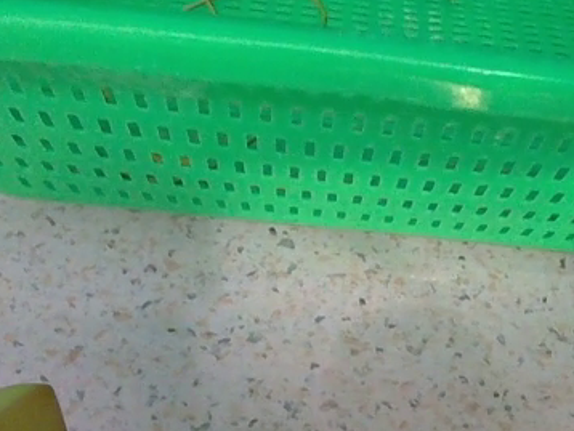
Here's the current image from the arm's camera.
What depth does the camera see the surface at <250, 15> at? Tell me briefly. Close to 283 mm.
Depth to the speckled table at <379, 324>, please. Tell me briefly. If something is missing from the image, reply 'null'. Estimated at 191 mm.
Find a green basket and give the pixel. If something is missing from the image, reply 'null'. <459, 100>
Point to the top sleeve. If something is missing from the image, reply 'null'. null
